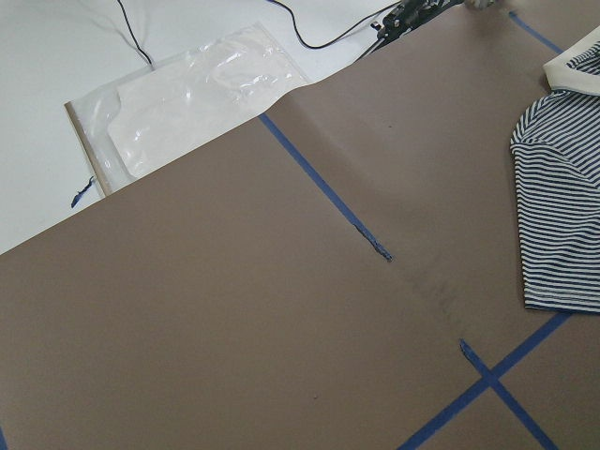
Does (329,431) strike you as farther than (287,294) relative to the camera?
No

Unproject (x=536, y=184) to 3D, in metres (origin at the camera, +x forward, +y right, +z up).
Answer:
(0.502, 0.272, 0.050)

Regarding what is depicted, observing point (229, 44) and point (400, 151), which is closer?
point (400, 151)

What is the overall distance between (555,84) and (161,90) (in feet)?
1.934

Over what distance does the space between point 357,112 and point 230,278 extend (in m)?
0.272

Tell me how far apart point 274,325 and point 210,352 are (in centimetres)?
6.7

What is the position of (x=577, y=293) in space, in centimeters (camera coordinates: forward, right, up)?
(44.2, 28.2, -6.7)

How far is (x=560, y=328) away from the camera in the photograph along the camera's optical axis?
1.403 feet

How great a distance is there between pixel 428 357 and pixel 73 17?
866mm

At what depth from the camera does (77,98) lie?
72.6 cm

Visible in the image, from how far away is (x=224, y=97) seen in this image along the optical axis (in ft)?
2.361

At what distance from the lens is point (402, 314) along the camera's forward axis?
1.441 ft

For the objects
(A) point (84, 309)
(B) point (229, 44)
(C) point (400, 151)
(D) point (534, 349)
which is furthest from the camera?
(B) point (229, 44)

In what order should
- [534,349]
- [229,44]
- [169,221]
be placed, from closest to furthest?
1. [534,349]
2. [169,221]
3. [229,44]

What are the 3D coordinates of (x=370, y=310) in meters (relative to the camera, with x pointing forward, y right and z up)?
(0.442, 0.071, -0.084)

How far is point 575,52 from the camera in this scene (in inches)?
23.40

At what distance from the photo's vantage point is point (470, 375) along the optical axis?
16.15 inches

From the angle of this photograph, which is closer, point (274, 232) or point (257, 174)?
point (274, 232)

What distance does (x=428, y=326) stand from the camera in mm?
432

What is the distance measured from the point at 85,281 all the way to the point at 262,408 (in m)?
0.232

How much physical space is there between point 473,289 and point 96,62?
2.361 feet

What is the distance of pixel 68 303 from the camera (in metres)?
0.456

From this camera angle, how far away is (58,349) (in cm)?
43.4
